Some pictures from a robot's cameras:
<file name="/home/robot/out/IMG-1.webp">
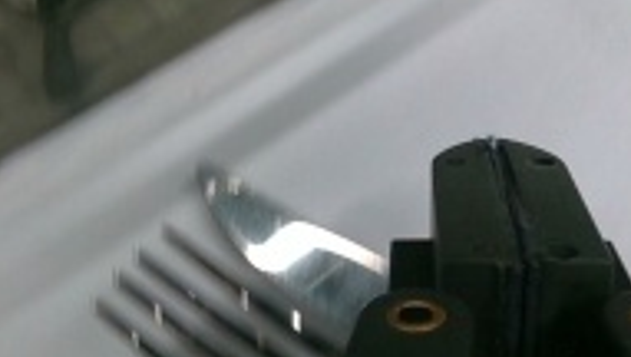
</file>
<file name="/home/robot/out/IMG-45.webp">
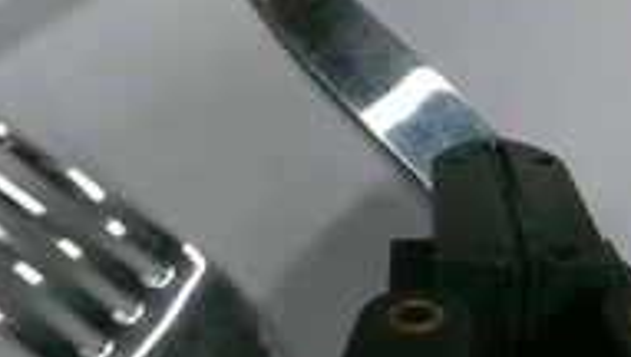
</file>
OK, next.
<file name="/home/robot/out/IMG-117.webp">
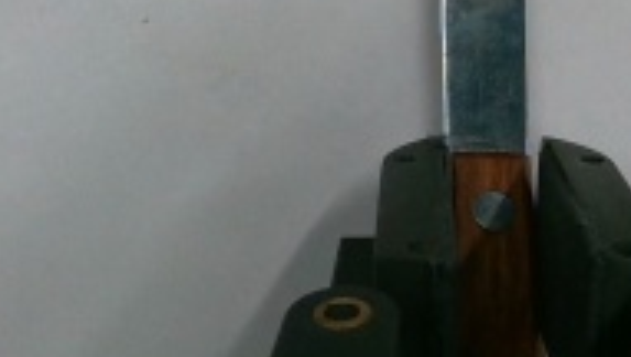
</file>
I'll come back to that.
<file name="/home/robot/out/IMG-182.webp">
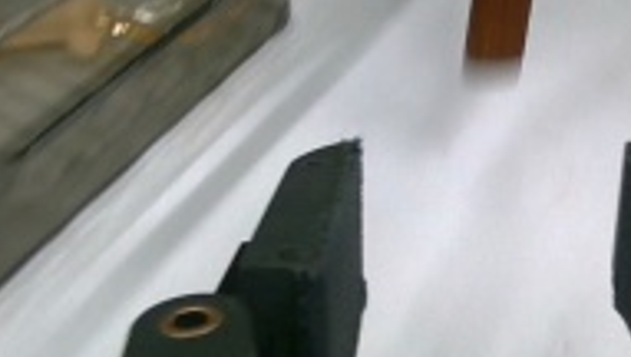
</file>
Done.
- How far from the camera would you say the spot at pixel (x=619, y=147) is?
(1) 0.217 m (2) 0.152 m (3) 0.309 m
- 1
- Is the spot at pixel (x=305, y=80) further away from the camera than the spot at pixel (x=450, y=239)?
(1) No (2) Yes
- 2
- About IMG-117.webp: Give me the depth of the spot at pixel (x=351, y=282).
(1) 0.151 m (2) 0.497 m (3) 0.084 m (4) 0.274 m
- 3
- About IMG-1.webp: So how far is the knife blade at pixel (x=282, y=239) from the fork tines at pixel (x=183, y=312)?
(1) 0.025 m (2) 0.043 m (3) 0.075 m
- 1
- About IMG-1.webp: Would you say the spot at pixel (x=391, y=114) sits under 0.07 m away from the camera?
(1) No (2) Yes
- 1
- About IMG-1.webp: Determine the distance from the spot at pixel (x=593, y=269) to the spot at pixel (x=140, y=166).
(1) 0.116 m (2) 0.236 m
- 1
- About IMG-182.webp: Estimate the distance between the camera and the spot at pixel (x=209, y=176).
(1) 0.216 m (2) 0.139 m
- 1
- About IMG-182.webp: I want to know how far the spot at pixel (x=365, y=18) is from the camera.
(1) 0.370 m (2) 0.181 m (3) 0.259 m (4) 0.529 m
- 3
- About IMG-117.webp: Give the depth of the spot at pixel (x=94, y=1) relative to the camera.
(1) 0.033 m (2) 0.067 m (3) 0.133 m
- 3
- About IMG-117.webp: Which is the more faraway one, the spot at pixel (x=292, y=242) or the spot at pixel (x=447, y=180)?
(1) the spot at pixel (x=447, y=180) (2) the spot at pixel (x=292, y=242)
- 2
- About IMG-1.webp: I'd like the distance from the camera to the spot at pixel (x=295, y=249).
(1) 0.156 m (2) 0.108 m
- 1
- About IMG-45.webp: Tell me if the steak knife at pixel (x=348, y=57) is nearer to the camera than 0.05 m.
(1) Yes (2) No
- 2
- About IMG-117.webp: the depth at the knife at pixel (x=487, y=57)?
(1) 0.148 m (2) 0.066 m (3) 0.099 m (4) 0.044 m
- 3
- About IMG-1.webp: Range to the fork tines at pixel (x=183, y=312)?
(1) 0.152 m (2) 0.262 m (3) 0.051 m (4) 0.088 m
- 1
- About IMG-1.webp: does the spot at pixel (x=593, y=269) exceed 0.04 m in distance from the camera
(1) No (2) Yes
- 2
